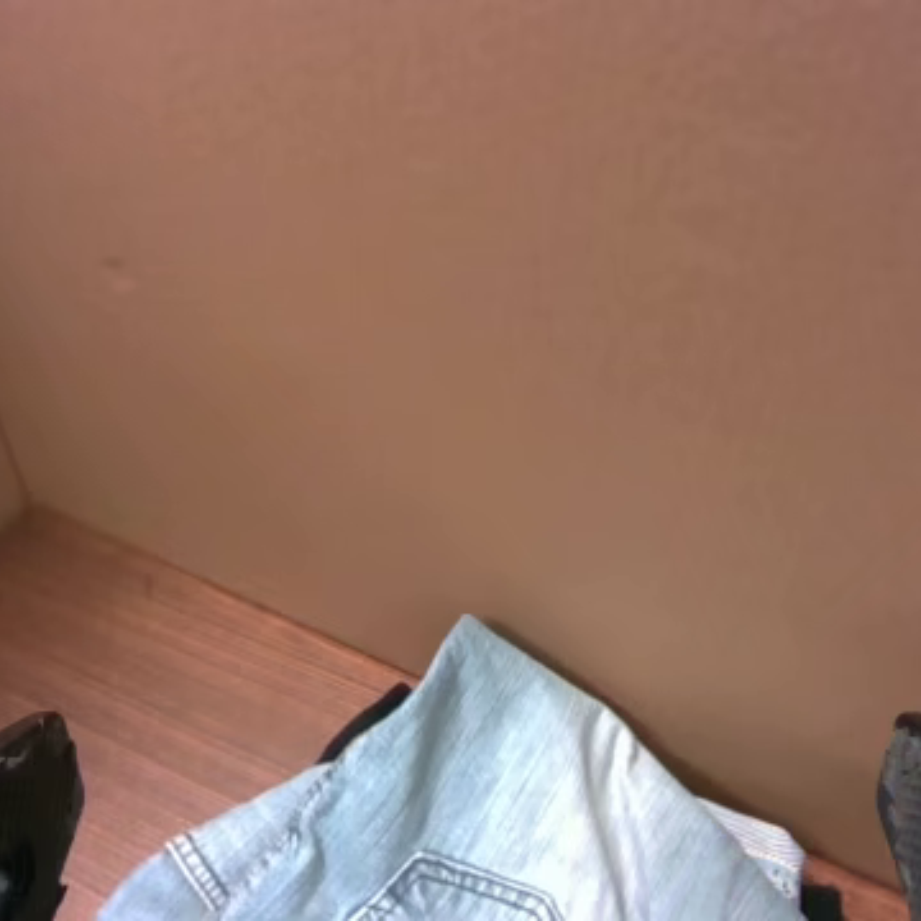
Measured from the camera, the denim shorts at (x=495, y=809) are 39.0 cm away.
The lateral shift required before the jaws line up with the denim shorts is 0.4 cm right.
